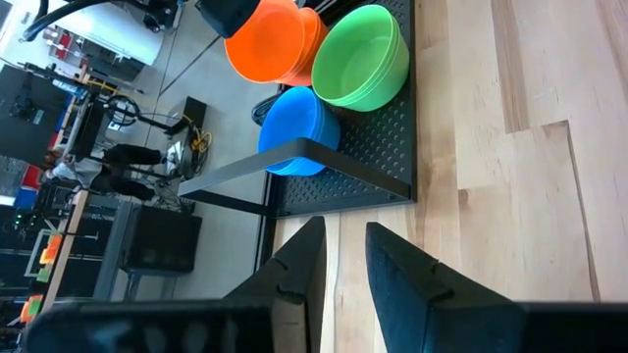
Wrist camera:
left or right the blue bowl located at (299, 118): left
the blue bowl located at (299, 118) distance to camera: 18.2 in
